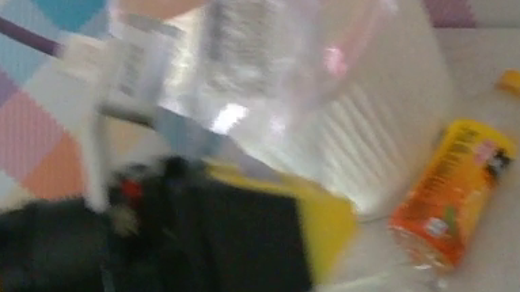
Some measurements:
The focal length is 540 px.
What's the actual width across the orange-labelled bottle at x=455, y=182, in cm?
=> roughly 6 cm
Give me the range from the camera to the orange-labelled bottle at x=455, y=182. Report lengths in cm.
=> 45 cm or so.
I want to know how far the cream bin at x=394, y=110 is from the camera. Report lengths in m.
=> Looks like 0.46 m.
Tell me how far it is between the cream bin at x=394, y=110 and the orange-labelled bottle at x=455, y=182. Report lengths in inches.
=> The distance is about 3 in.
